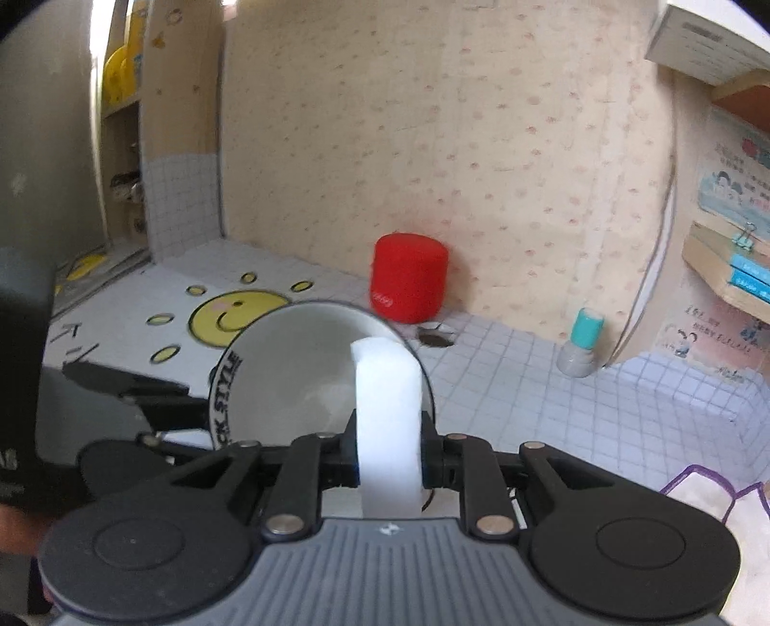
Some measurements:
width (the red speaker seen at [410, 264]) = 76 mm
